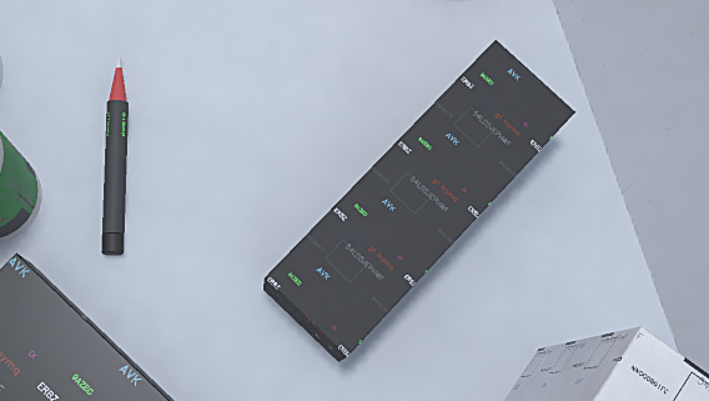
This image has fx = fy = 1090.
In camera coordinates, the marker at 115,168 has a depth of 73 centimetres.
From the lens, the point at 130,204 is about 74 centimetres away.
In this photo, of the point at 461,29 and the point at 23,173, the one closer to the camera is the point at 23,173.
